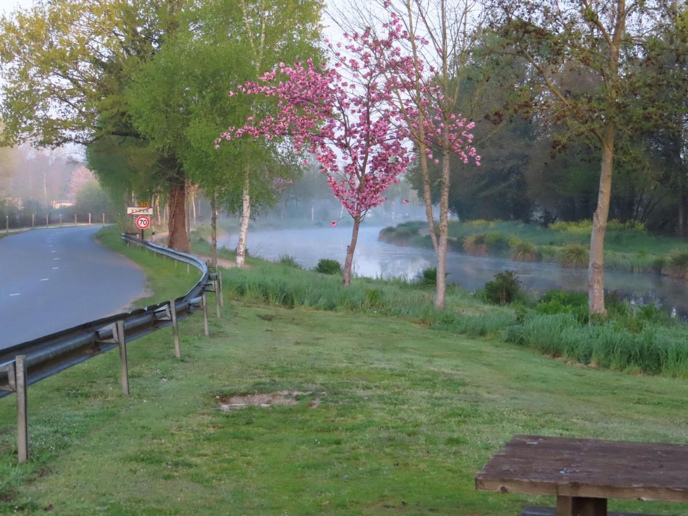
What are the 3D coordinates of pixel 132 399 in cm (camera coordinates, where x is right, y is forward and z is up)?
(-217, 917, -145)

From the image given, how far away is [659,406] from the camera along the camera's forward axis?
1097 centimetres

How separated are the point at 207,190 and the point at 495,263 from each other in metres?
25.1

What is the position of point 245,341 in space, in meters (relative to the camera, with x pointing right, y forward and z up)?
(-1.61, 14.65, -1.38)

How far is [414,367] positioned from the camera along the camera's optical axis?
1276 centimetres

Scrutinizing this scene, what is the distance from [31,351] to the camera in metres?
7.39

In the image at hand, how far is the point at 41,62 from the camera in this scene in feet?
125

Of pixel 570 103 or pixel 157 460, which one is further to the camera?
pixel 570 103

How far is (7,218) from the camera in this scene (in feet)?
241

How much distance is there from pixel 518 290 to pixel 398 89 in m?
9.40

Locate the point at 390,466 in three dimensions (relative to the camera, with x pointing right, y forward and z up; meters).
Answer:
(0.36, 6.93, -1.62)

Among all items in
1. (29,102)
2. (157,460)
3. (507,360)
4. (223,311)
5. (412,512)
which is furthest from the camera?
(29,102)

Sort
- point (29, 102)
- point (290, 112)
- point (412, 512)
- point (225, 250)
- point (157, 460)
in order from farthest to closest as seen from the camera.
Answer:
point (225, 250)
point (29, 102)
point (290, 112)
point (157, 460)
point (412, 512)

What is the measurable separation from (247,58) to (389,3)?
9477 millimetres

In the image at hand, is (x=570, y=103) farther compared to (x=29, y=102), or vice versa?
(x=29, y=102)

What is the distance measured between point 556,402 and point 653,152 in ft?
142

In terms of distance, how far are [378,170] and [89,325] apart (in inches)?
834

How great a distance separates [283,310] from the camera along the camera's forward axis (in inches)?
835

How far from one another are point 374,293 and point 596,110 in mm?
7249

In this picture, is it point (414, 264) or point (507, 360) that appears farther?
point (414, 264)

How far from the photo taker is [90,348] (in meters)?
8.70

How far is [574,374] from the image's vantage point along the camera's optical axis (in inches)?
550

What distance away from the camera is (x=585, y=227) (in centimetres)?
5972
